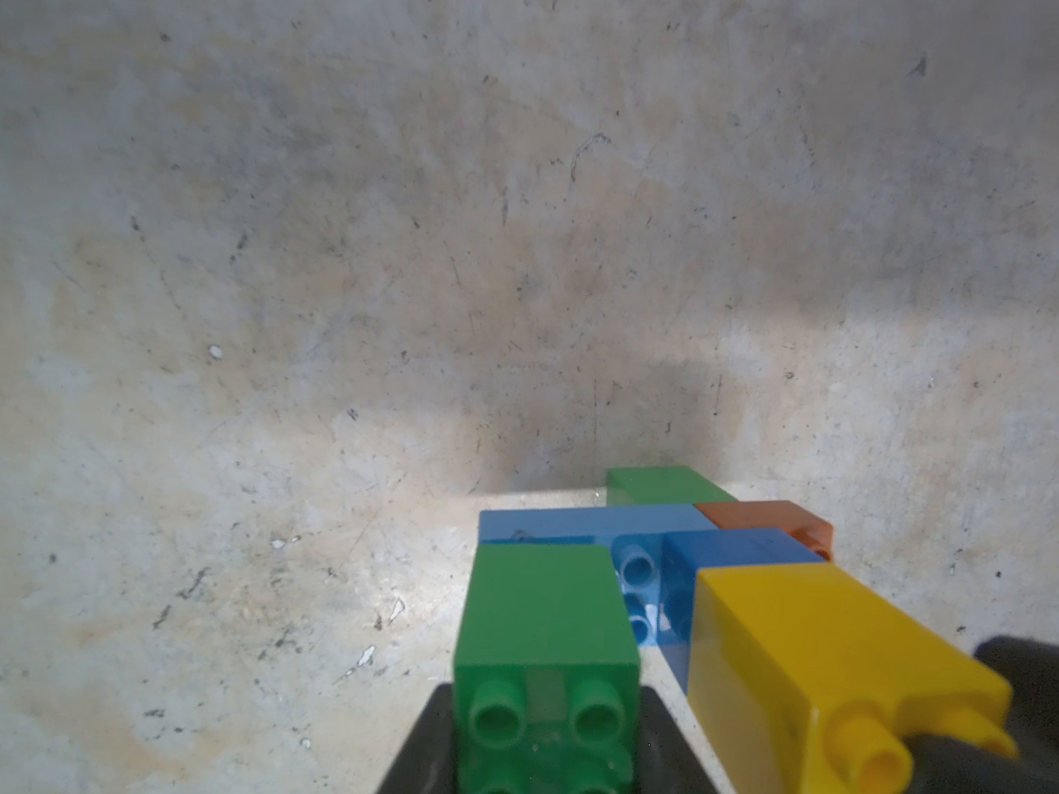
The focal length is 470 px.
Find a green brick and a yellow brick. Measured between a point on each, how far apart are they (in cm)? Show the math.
Green brick: pixel (545, 650), depth ≈ 7.0 cm
Yellow brick: pixel (823, 674), depth ≈ 6.4 cm
Difference across the image ≈ 3.8 cm
Depth difference = 7.0 - 6.4 = 0.6 cm
Distance = √(difference across the image² + depth difference²) = √(3.8² + 0.6²) = 3.8 cm
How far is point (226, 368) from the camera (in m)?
0.151
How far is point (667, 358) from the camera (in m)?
0.168
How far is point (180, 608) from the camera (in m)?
0.165
